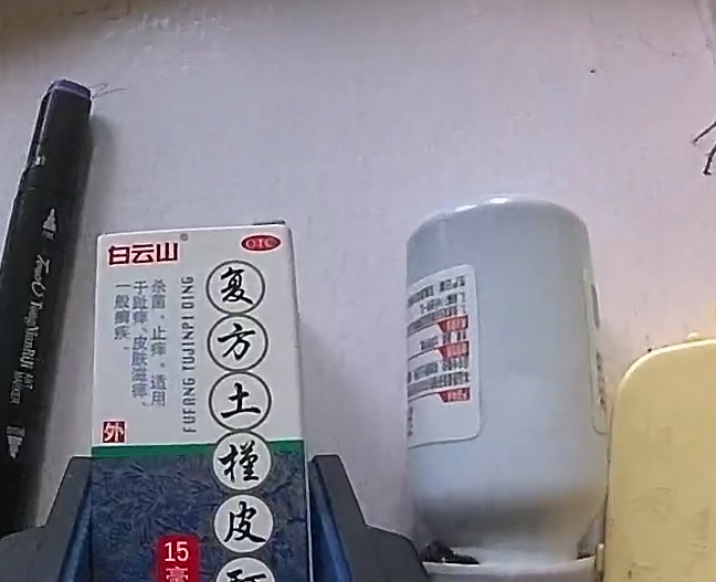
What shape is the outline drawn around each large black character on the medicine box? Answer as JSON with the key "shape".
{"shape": "circle"}
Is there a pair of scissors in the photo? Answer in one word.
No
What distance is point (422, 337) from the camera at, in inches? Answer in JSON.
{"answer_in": 4.2}
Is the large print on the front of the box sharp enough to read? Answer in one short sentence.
Yes, the large print on the box is clear enough to read.
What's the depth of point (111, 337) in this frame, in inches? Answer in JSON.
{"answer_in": 4.0}
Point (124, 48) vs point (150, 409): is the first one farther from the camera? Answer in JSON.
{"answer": true}
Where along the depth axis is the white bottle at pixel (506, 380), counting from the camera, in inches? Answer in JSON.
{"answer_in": 3.8}
